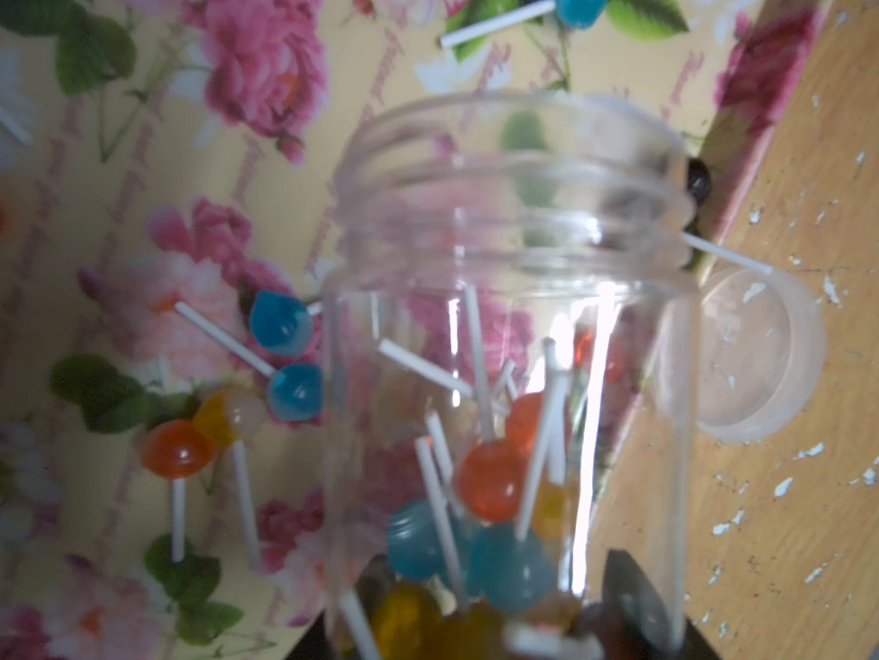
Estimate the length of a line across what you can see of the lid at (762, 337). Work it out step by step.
Actual size ≈ 5.7 cm
Edges: (756, 439), (766, 274)
Size in pixels = √((766 - 756)² + (439 - 274)²) = 165 px
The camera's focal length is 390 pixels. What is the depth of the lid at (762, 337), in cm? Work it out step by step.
Distance from the camera = focal length · actual size / size in pixels = 390 · 5.7 / 165 = 13.5 cm
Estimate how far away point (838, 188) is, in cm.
13.7
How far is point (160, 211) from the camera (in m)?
0.10
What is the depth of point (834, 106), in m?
0.13
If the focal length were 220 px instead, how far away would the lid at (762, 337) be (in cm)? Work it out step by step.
Distance from the camera = focal length · actual size / size in pixels = 220 · 5.7 / 165 = 7.6 cm
